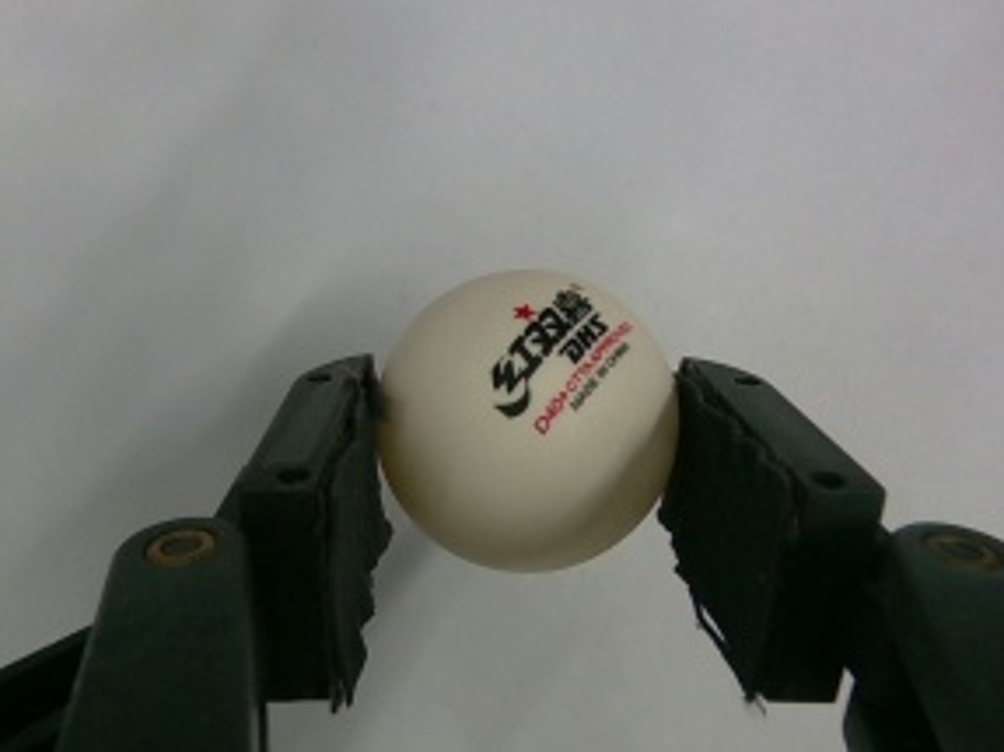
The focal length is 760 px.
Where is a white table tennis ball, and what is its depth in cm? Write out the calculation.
Location: (529, 389)
Opposite edges: (528, 271), (528, 568)
Span in the image = 568 − 271 = 297 px
Physical span ≈ 3.8 cm
Distance from the camera = focal length × physical span ÷ span in the image = 760 × 3.8 ÷ 297 = 9.7 cm
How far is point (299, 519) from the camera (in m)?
0.073
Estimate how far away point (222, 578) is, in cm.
6.6
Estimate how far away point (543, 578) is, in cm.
15.8
